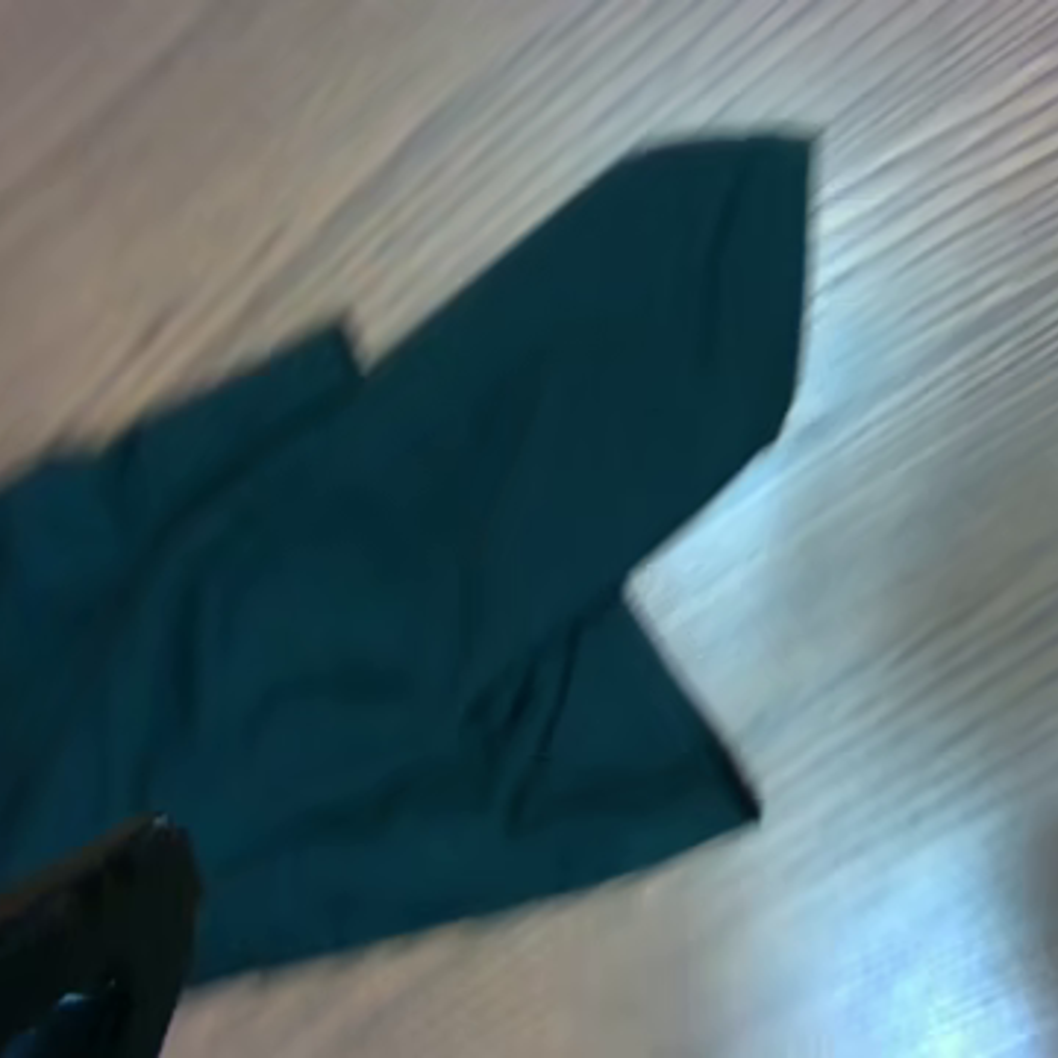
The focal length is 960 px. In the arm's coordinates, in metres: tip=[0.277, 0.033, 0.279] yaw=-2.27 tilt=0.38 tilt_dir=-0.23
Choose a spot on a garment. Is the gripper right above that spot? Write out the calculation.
Garment: pixel (321, 648)
Spot straight below the gripper: (772, 550)
Error right in the picture ≈ -0.197 m
Error up in the picture ≈ -0.050 m
Picture right, in the arm's axes = (cos(yaw), sin(yaw)) = (cos(-2.27), sin(-2.27)) = (-0.644, -0.765)
Picture up, in the arm's axes = (-sin(yaw), cos(yaw)) = (0.765, -0.644)
Move = error right * picture right + error up * picture up = -0.197 * (-0.644, -0.765) + (-0.050) * (0.765, -0.644) = (0.089, 0.183) m
Target = tip + move = (0.277, 0.033) + (0.089, 0.183) = (0.366, 0.216) m
Distance to move = sqrt(0.089^2 + 0.183^2) = 0.203 m
Lined up (within 0.02 m)? 0.203 >= 0.02, so no
